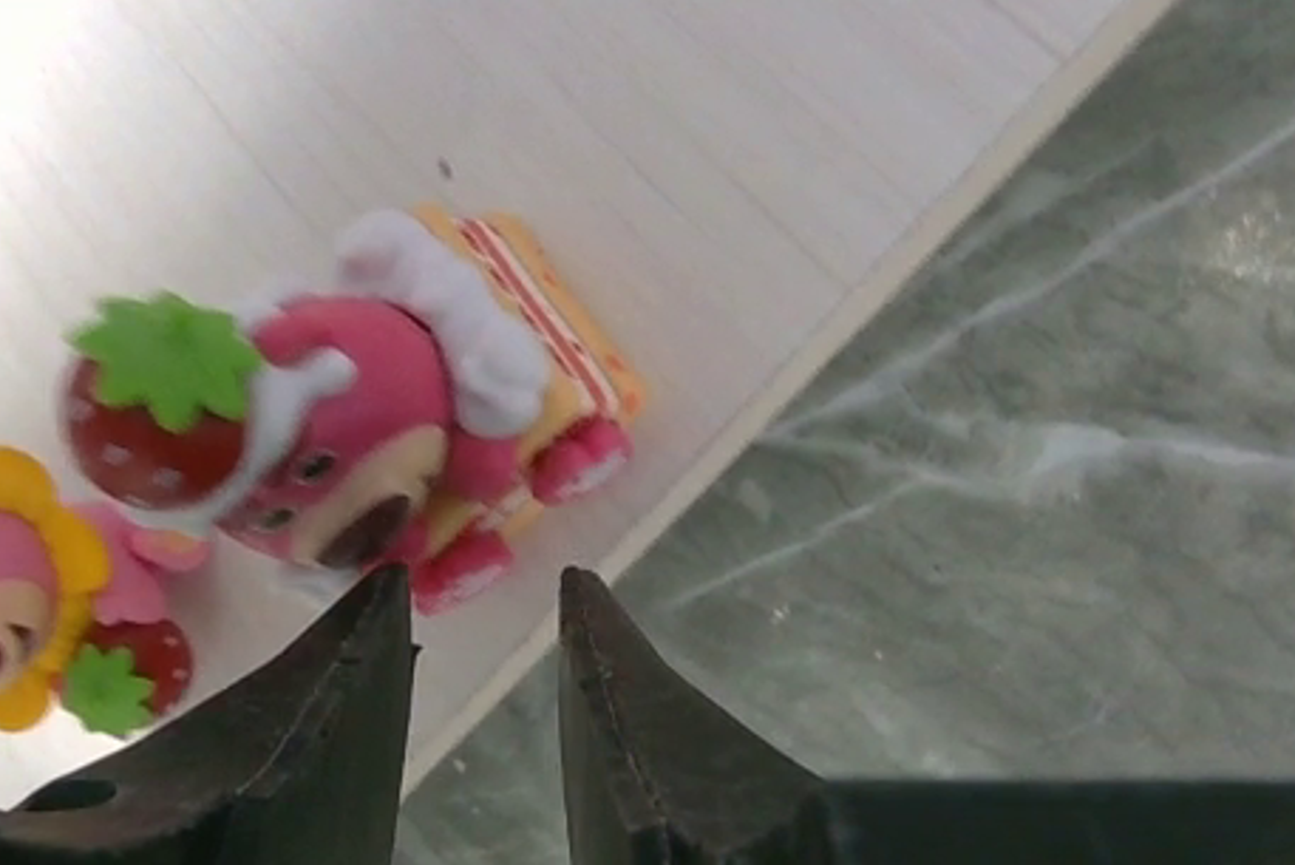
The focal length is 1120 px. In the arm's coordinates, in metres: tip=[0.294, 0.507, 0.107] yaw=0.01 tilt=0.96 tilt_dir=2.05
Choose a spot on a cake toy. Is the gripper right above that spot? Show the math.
Cake toy: at (400, 412)
Where the gripper would land: (736, 530)
Offset right in the picture: about -0.001 m
Offset up in the picture: about 0.025 m
Picture right, in the arm's axes = (cos(yaw), sin(yaw)) = (cos(0.01), sin(0.01)) = (1.000, 0.010)
Picture up, in the arm's axes = (-sin(yaw), cos(yaw)) = (-0.010, 1.000)
Move = offset right * picture right + offset up * picture up = -0.001 * (1.000, 0.010) + 0.025 * (-0.010, 1.000) = (-0.001, 0.025) m
Goal = tip + move = (0.294, 0.507) + (-0.001, 0.025) = (0.293, 0.532) m
Length of the move = sqrt((-0.001)^2 + 0.025^2) = 0.025 m
Lined up (within 0.02 m)? 0.025 >= 0.02, so no
